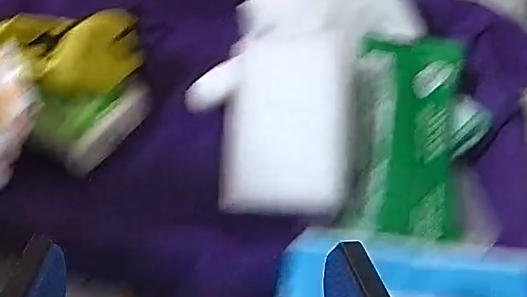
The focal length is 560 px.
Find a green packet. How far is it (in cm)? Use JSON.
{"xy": [79, 132], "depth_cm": 28.9}
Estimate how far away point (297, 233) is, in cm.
24.9
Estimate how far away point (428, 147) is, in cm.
24.9
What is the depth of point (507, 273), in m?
0.166
